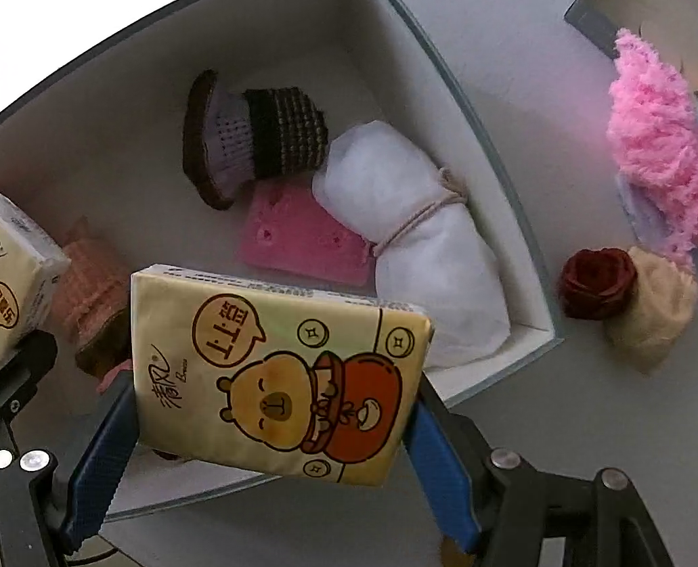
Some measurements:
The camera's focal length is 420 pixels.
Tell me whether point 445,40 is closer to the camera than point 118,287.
no
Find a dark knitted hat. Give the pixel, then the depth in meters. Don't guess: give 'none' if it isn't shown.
252,139, 0.188 metres
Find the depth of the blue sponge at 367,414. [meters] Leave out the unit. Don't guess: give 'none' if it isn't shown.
none
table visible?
yes
